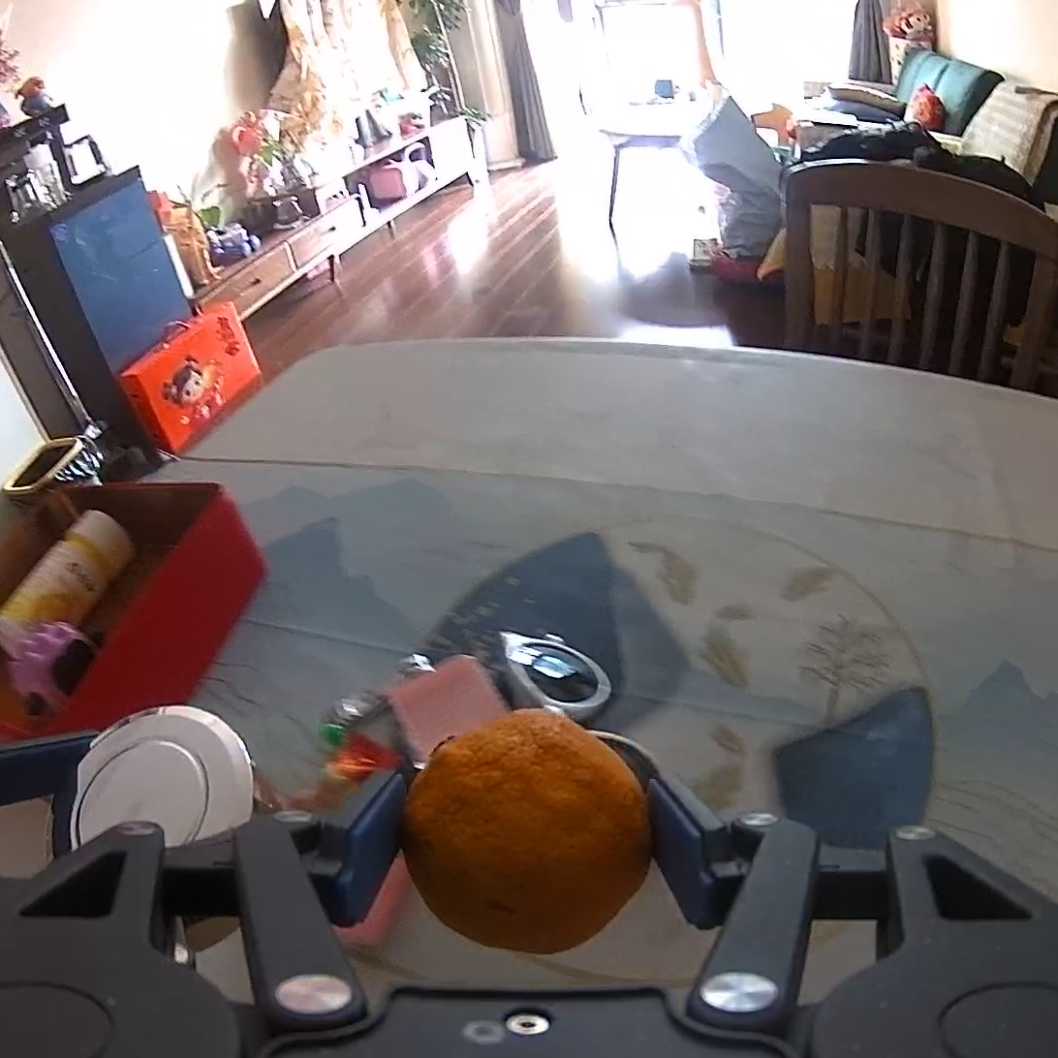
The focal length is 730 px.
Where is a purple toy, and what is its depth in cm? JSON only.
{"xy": [51, 659], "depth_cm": 32.7}
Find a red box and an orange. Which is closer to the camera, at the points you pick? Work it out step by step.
Red box: at (165, 619), depth ≈ 33.7 cm
Orange: at (525, 821), depth ≈ 11.6 cm
Compare the depths: 11.6 < 33.7
Closer: orange
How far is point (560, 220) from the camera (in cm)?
315.0
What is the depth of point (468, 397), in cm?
51.9
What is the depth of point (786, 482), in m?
0.402
